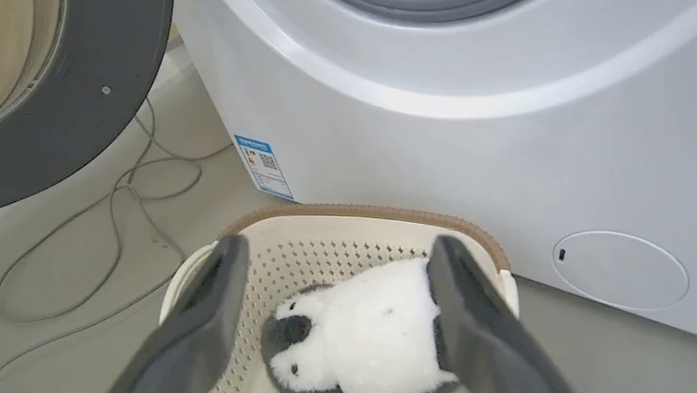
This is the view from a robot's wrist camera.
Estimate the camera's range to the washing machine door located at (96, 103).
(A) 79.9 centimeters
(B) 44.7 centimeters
B
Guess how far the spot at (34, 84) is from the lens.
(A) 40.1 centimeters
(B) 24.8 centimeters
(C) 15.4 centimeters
A
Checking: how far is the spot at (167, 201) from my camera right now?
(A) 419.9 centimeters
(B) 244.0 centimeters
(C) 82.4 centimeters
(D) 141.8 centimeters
C
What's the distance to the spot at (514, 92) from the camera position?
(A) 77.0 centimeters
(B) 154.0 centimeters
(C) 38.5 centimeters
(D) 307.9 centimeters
C
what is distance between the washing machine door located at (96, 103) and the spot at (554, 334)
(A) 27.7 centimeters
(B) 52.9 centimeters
B
